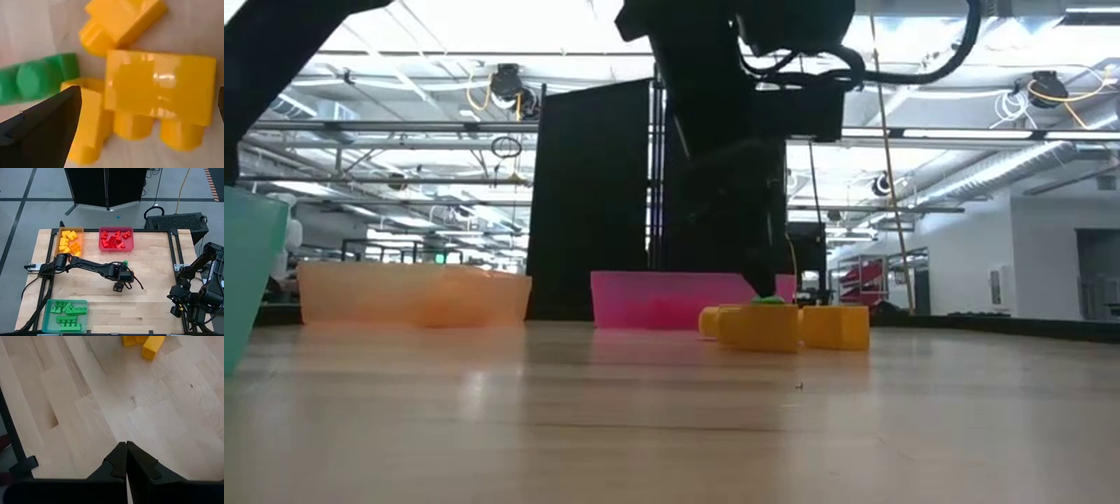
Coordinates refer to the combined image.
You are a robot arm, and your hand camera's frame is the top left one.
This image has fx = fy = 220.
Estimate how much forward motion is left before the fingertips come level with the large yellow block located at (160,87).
0.013 m
